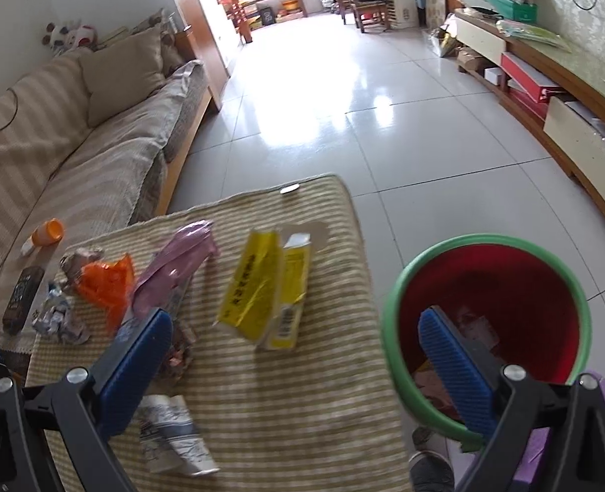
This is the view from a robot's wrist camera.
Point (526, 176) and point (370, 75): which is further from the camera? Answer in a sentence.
Point (370, 75) sits farther back.
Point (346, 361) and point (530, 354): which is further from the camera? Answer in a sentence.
Point (530, 354) sits farther back.
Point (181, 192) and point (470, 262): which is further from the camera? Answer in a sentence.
Point (181, 192) sits farther back.
